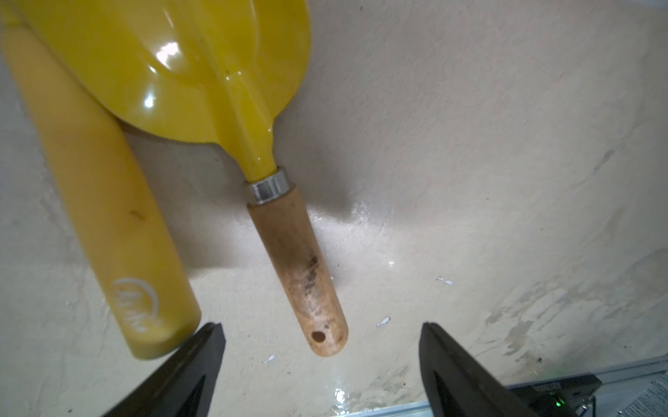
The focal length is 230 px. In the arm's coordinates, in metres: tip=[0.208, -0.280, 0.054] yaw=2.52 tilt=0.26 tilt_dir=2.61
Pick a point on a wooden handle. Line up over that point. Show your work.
Wooden handle: at (296, 267)
Where the gripper would land: (318, 316)
Gap right in the picture ≈ -0.008 m
Gap up in the picture ≈ 0.024 m
Picture right, in the arm's axes = (cos(yaw), sin(yaw)) = (cos(2.52), sin(2.52)) = (-0.813, 0.582)
Picture up, in the arm's axes = (-sin(yaw), cos(yaw)) = (-0.582, -0.813)
Move = gap right · picture right + gap up · picture up = -0.008 · (-0.813, 0.582) + 0.024 · (-0.582, -0.813) = (-0.007, -0.024) m
Goal = tip + move = (0.208, -0.280) + (-0.007, -0.024) = (0.201, -0.304) m
Distance to move = √((-0.007)² + (-0.024)²) = 0.025 m
Lined up before the move (within 0.02 m)? 0.025 ≥ 0.02, so no
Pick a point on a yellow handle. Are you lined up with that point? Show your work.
Yellow handle: at (108, 202)
Where the gripper would land: (318, 316)
Gap right in the picture ≈ -0.062 m
Gap up in the picture ≈ 0.056 m
Picture right, in the arm's axes = (cos(yaw), sin(yaw)) = (cos(2.52), sin(2.52)) = (-0.813, 0.582)
Picture up, in the arm's axes = (-sin(yaw), cos(yaw)) = (-0.582, -0.813)
Move = gap right · picture right + gap up · picture up = -0.062 · (-0.813, 0.582) + 0.056 · (-0.582, -0.813) = (0.018, -0.082) m
Goal = tip + move = (0.208, -0.280) + (0.018, -0.082) = (0.226, -0.362) m
Distance to move = √(0.018² + (-0.082)²) = 0.084 m
Lined up (within 0.02 m)? 0.084 ≥ 0.02, so no
